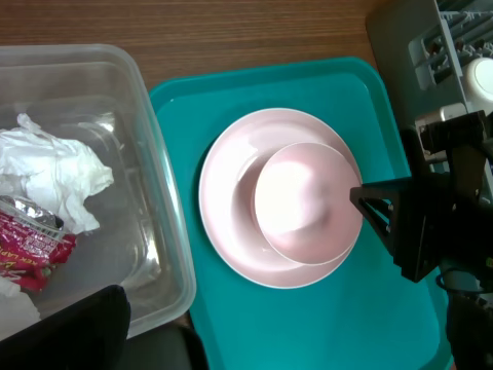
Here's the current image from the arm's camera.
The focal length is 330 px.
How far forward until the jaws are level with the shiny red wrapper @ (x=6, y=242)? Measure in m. 0.116
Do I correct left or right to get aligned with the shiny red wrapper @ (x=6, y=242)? left
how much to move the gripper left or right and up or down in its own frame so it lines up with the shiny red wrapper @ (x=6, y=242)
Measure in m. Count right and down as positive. -0.195, 0.063
